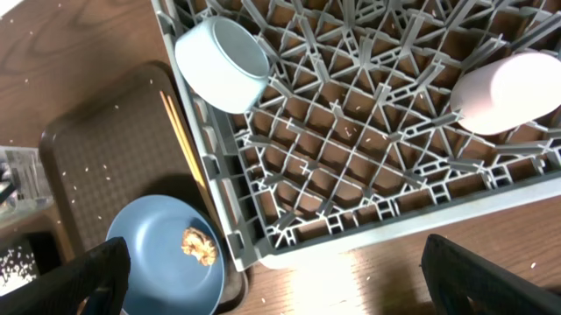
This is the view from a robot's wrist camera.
<question>you're the gripper. is the pink cup less than 60 cm from your fingertips?</question>
<answer>yes</answer>
